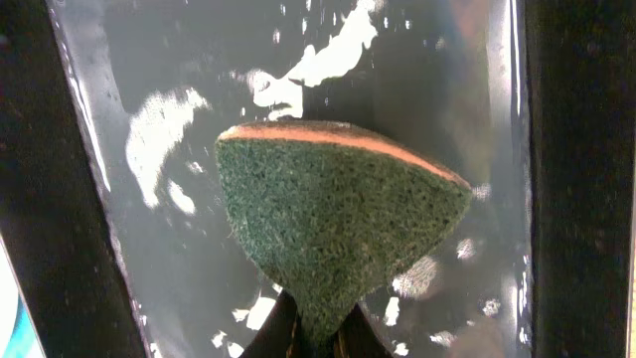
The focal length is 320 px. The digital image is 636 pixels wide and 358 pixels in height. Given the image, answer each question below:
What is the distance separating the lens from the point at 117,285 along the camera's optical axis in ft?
0.454

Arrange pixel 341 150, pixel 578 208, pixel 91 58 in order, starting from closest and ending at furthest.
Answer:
pixel 341 150 → pixel 578 208 → pixel 91 58

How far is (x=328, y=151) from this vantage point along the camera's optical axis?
0.071m

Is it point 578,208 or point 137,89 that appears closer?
point 578,208

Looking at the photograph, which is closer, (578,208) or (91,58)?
(578,208)

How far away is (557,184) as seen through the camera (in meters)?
0.107

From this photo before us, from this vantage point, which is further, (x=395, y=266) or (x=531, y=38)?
(x=531, y=38)

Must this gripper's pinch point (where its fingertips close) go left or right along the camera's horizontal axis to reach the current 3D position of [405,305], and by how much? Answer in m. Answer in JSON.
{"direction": "right", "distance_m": 0.038}

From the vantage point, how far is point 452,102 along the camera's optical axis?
11.7 centimetres

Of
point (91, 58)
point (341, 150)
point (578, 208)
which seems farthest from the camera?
point (91, 58)

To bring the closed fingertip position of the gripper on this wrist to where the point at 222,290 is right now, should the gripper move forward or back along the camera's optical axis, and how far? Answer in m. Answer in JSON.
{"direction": "forward", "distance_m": 0.043}

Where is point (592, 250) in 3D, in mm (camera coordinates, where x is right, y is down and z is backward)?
(86, 22, -98)

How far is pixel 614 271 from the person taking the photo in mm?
93

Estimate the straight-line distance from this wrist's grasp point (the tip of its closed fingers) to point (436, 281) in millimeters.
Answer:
60

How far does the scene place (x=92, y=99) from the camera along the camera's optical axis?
0.413 ft

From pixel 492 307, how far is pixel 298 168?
11.0 cm

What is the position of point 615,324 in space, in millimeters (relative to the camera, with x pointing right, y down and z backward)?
(89, 44, -95)

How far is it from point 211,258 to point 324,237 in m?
0.080

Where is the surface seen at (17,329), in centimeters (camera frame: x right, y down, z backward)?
(-14.4, 7.3, -15.5)

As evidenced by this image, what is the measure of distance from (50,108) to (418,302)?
0.529 feet

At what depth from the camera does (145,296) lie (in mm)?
141

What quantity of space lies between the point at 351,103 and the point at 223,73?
4.9cm

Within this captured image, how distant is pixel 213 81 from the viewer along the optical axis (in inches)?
4.79

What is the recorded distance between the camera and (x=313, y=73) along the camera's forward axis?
117 millimetres

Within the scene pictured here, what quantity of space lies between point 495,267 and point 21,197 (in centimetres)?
17.3

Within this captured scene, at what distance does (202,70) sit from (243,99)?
0.063 feet

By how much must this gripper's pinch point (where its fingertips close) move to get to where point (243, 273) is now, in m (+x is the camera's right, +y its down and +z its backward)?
(-0.030, 0.006, -0.041)
